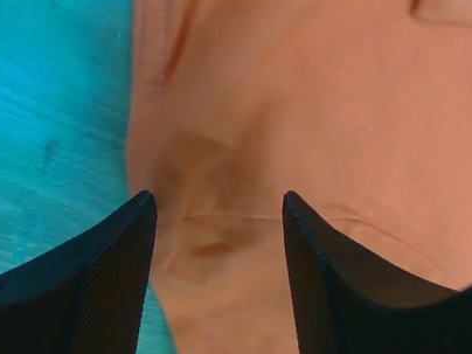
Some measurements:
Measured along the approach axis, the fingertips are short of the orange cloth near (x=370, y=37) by 5.7 centimetres.
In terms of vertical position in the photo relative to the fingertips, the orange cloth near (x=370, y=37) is further up.
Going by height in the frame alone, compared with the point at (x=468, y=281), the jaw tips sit higher.
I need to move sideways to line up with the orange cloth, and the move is 5.6 centimetres right.
